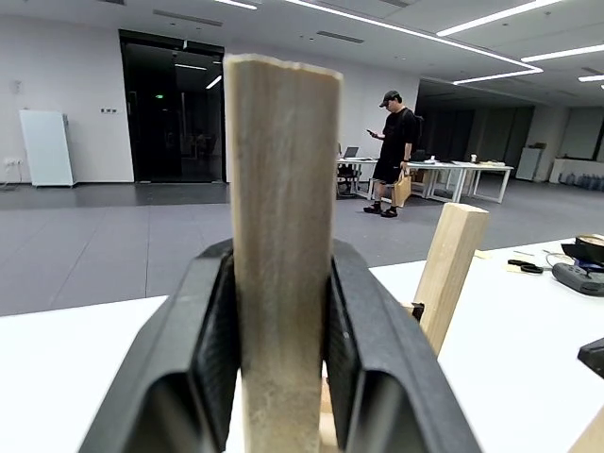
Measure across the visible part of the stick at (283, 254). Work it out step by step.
True span: about 2.3 cm
Opposite edges: (234, 254), (330, 254)
Span in pixels = 330 - 234 = 96 px
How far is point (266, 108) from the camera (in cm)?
6.0
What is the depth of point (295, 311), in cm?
7.2
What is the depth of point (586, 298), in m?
0.659
